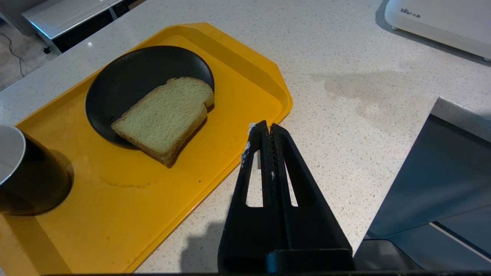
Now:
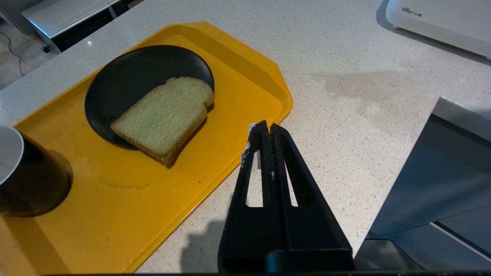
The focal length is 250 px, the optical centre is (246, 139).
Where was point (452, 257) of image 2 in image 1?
[452, 257]
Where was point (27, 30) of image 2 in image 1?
[28, 31]
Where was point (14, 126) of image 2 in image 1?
[16, 126]
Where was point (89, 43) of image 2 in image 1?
[89, 43]
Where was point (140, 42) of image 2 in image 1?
[140, 43]
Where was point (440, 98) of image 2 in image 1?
[439, 98]
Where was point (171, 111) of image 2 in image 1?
[172, 111]
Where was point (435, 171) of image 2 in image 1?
[434, 171]
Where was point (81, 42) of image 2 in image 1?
[82, 43]
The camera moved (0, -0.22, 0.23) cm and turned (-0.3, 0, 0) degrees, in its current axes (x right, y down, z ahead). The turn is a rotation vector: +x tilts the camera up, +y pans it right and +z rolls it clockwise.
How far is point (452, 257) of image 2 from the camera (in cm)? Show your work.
In image 1: (452, 257)
Lens distortion: small
Without the rotation = (452, 257) rotated by (0.3, 0, 0) degrees = (451, 255)
Shift in y = 255 - 257 = -2 px, too small to triangulate
Depth by eye ≈ 74.9 cm
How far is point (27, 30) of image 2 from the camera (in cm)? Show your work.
In image 1: (28, 31)
Lens distortion: small
Without the rotation = (28, 31) rotated by (0.3, 0, 0) degrees = (28, 29)
Shift in x = 28 - 27 = 1 px, too small to triangulate
Depth by eye ≈ 147.4 cm
